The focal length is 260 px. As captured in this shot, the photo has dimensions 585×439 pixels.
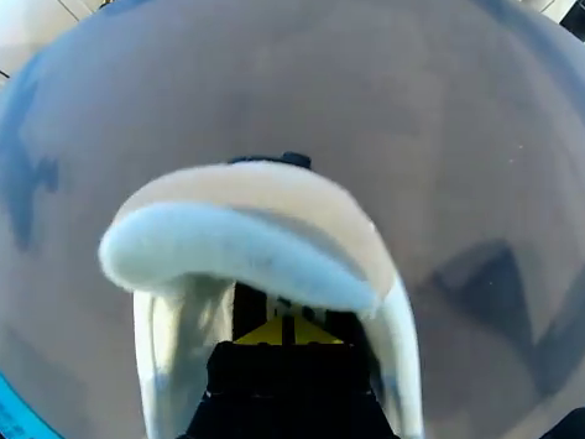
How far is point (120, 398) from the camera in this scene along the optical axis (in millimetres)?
144

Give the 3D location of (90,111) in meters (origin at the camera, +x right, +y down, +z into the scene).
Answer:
(-0.199, -0.106, 0.185)

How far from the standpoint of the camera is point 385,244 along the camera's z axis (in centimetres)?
14.2

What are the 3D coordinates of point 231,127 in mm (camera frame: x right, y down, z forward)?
(-40, -60, 162)

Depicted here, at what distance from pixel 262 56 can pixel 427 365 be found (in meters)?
0.243

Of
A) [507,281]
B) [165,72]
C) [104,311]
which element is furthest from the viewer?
[165,72]

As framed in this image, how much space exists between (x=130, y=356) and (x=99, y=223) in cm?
10.6

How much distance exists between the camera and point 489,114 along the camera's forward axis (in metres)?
0.146

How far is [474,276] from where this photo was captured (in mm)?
133

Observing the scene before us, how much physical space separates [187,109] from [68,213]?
145 mm

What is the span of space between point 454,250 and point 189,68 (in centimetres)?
23.4

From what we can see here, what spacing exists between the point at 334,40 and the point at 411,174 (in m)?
0.120

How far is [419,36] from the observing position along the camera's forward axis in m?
0.160

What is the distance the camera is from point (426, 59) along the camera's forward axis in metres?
0.157

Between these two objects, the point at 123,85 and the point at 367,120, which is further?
the point at 123,85

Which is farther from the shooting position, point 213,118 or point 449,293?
point 213,118

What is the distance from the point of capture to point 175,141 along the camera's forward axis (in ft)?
0.544

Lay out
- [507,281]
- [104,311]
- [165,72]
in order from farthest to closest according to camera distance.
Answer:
[165,72]
[104,311]
[507,281]

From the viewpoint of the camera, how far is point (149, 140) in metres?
0.169

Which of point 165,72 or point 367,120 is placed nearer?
point 367,120

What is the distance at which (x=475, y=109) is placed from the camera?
14.7 centimetres

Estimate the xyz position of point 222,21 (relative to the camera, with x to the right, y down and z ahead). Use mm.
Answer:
(-64, -180, 182)

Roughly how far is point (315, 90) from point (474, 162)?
0.389 feet
